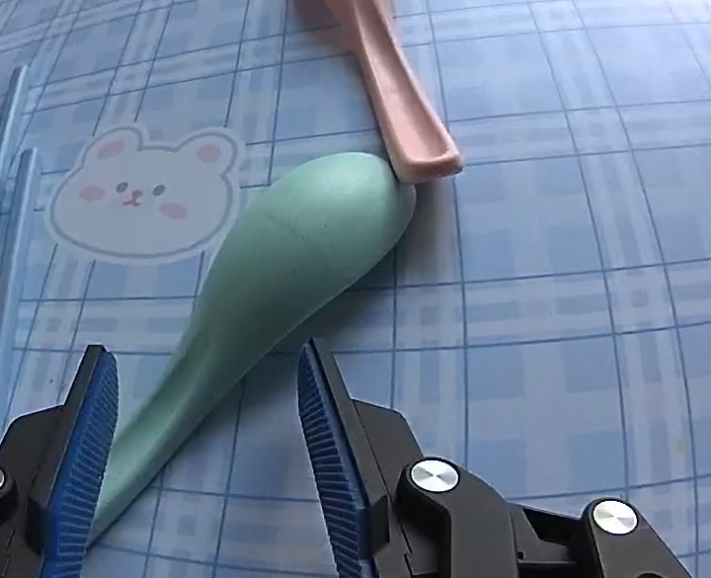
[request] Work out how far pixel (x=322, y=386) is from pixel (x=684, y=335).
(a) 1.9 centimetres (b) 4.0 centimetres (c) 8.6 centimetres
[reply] c
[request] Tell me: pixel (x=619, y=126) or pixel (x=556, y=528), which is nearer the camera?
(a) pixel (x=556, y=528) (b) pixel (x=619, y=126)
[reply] a
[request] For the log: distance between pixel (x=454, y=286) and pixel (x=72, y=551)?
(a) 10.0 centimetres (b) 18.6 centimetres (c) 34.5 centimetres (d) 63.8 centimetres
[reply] a
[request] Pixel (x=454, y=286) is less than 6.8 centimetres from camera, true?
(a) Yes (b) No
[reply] b
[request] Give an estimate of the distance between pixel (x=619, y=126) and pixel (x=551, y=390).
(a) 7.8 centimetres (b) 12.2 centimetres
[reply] a
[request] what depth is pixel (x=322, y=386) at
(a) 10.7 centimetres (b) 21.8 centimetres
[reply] a
